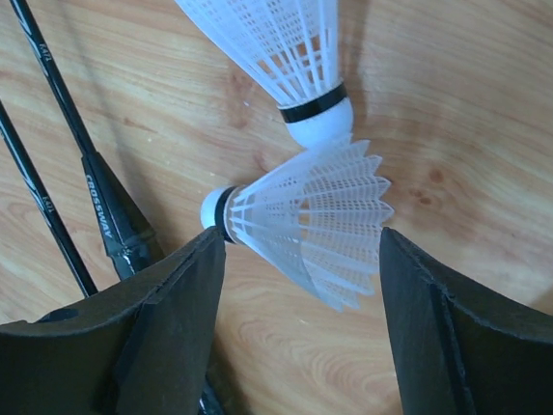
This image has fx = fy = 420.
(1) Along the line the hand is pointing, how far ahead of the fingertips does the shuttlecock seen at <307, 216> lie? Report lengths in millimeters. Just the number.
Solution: 12
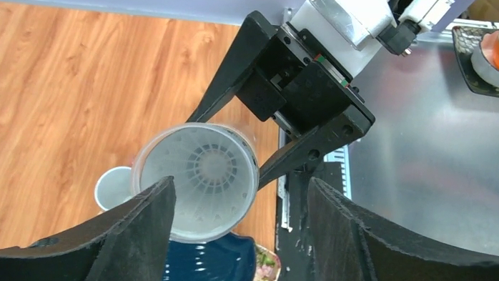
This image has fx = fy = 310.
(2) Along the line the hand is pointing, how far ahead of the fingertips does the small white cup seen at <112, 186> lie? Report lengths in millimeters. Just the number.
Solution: 163
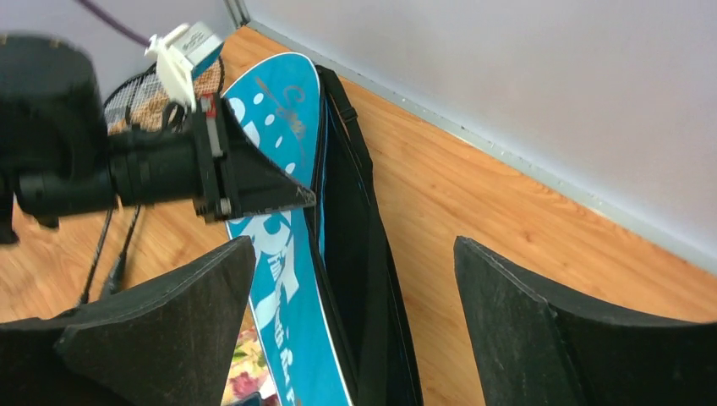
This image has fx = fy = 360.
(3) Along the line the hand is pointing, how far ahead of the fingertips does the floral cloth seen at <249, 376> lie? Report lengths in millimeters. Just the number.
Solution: 37
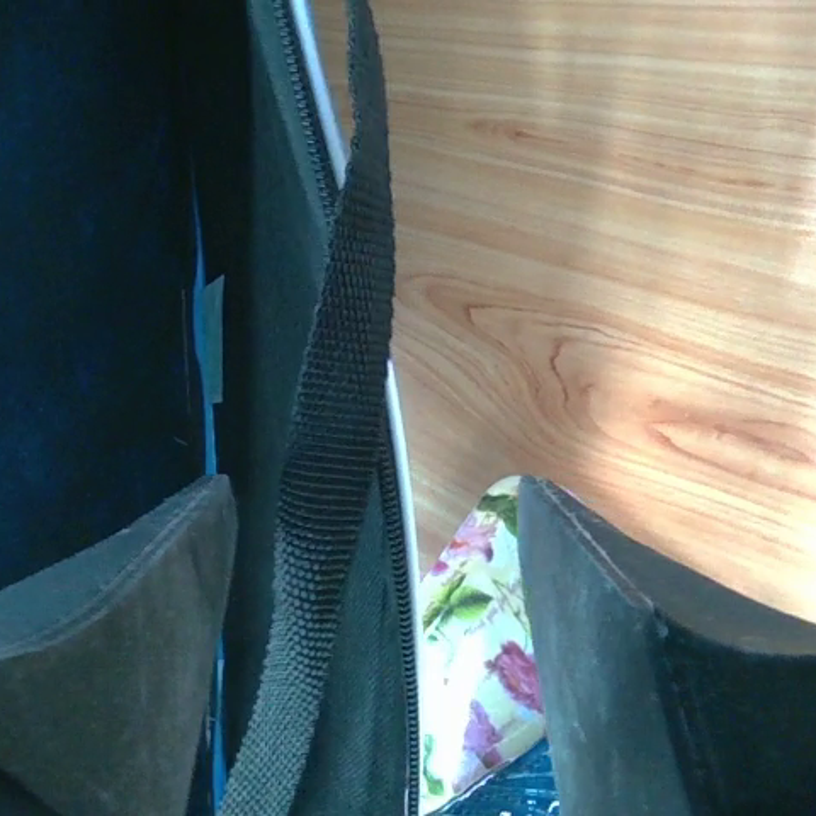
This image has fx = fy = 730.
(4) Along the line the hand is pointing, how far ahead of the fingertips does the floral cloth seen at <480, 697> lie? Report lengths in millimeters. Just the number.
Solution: 27
